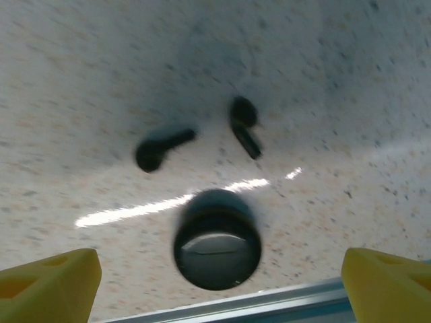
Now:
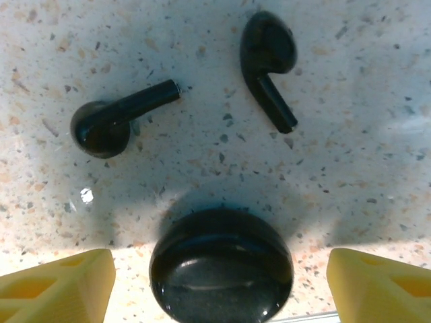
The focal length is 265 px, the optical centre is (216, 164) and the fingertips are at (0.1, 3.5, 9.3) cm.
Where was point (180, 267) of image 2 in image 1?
[192, 240]
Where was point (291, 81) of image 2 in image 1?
[258, 130]
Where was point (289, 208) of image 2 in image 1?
[259, 207]
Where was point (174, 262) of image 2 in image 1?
[189, 238]
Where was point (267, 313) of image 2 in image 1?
[247, 274]
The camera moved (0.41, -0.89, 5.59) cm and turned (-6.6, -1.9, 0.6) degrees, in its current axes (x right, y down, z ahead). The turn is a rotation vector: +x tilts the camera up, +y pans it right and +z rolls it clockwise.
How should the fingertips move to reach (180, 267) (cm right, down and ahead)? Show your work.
Same point in image 1: (192, 240)
Lens distortion: small
With the camera's turn undone = (192, 240) rotated by (6.6, 1.9, -0.6) degrees = (202, 208)
Shift in y = 208 - 267 = -59 px
Pixels from centre = 208 - 164 = 44 px
Depth = (focal length * move down - pixels from centre * move ahead) / shift = (265 * (-0.89) - 44 * 5.59) / (-59) = (-235.85 - 245.96) / (-59) = -481.81 / (-59) = 8.2 cm
Right of the camera = (x - centre x) * depth / focal length = (180 - 216) * 8.2 / 265 = -1.1 cm
Down from the camera = (y - centre y) * depth / focal length = (267 - 164) * 8.2 / 265 = 3.2 cm
From the fingertips = (right, down, depth) - fingertips = (-1.1, 3.2, 8.2) - (0.1, 3.5, 9.3) = (-1.2, -0.3, -1.1) cm
Between the fingers? yes
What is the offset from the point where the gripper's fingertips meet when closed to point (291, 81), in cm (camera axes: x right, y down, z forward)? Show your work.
Same point in image 1: (258, 130)
Lens distortion: small
With the camera's turn undone = (258, 130) rotated by (6.6, 1.9, -0.6) degrees = (268, 98)
Shift in x = 268 - 291 = -23 px
Pixels from centre = 268 - 216 = 52 px
Depth = (focal length * move right - pixels from centre * move ahead) / shift = (265 * 0.41 - 52 * 5.59) / (-23) = (108.65 - 290.68) / (-23) = -182.03 / (-23) = 7.9 cm
Right of the camera = (x - centre x) * depth / focal length = (291 - 216) * 7.9 / 265 = 2.2 cm
Down from the camera = (y - centre y) * depth / focal length = (81 - 164) * 7.9 / 265 = -2.5 cm
From the fingertips = (right, down, depth) - fingertips = (2.2, -2.5, 7.9) - (0.1, 3.5, 9.3) = (2.1, -6.0, -1.4) cm
Between the fingers? no
